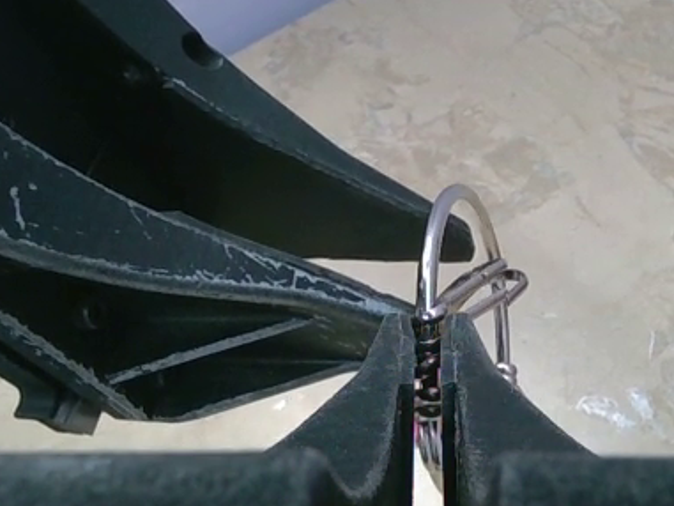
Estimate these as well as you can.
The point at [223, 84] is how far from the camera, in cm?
15.9cm
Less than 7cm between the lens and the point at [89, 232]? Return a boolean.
false
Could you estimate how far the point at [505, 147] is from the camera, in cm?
53.1cm
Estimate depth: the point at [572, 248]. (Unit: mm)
449mm
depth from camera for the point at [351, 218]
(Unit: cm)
17.5cm
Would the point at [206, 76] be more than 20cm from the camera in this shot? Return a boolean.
false
